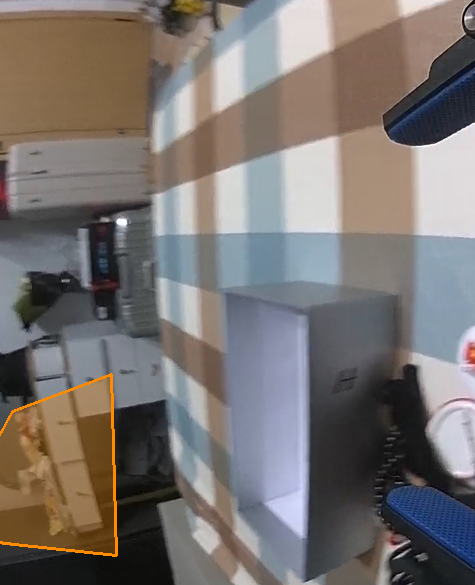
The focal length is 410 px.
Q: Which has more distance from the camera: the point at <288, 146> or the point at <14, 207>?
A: The point at <14, 207>
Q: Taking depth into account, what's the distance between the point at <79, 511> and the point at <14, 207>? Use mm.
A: 1370 millimetres
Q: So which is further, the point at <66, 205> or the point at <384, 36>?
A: The point at <66, 205>
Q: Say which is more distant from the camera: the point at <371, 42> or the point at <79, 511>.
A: The point at <79, 511>
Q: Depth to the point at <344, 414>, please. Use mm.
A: 212 millimetres
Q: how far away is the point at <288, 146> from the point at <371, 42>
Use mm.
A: 106 millimetres
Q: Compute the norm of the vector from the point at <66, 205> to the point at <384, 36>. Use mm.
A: 1495 millimetres
